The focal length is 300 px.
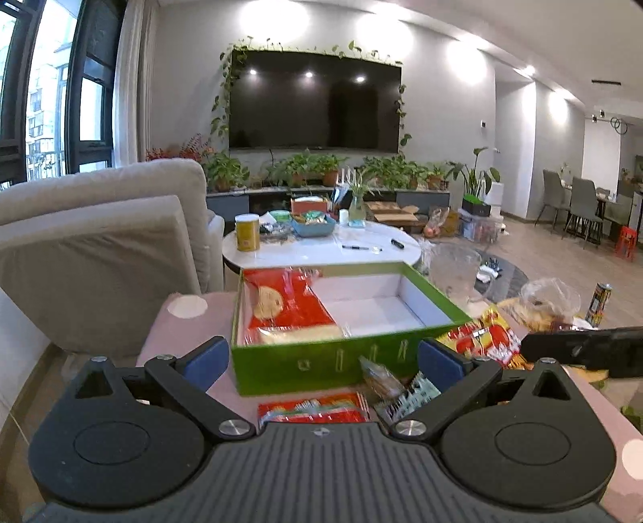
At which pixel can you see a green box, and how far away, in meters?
[321,362], 0.302 meters

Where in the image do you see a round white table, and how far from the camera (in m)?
(321,250), 1.068 m

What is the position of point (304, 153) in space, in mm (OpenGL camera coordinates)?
(-154, 1013, -2500)

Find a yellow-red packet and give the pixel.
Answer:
(482, 334)

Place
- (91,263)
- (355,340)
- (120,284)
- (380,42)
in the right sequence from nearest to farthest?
(355,340) → (91,263) → (120,284) → (380,42)

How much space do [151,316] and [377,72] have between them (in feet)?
9.138

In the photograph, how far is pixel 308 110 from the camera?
237.6 centimetres

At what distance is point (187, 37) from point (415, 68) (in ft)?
7.238

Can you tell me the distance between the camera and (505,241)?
111.51 inches

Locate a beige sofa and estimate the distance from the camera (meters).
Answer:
(100,250), 0.457 meters

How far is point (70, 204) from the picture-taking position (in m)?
0.449

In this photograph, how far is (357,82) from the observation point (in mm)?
2374

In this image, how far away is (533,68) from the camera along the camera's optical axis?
248.6cm

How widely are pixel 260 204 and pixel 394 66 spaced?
188.2 centimetres

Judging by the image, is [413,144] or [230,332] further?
[413,144]

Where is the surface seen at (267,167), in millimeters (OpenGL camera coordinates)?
(-473, 888, -2499)

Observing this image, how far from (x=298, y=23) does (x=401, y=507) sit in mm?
3027

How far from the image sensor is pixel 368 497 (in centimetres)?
4.1

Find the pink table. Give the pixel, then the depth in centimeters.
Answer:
[188,322], 43.2 centimeters

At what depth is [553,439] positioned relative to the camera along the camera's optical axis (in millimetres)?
43

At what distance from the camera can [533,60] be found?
236.2cm

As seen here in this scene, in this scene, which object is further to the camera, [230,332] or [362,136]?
[362,136]

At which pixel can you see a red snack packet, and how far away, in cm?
(289, 309), 40.6 cm
